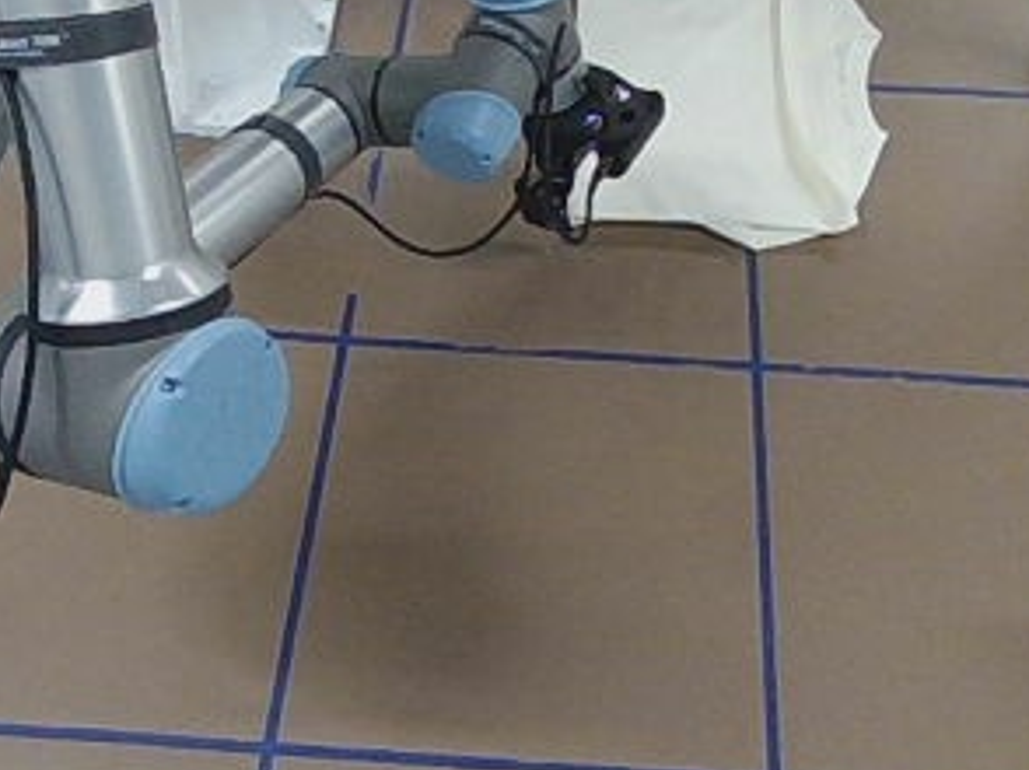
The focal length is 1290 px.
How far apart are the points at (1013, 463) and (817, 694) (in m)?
0.304
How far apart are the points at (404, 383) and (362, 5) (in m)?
0.559
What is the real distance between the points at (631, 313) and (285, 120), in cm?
42.2
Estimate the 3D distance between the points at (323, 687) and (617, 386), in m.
0.393
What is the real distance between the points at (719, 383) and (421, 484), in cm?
30.0
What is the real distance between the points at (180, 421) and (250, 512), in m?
0.459
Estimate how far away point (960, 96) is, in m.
1.454
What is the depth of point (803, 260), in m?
1.318
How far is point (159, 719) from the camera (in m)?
1.037
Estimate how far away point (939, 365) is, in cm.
124.4
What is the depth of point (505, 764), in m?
1.016
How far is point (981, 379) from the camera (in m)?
1.234
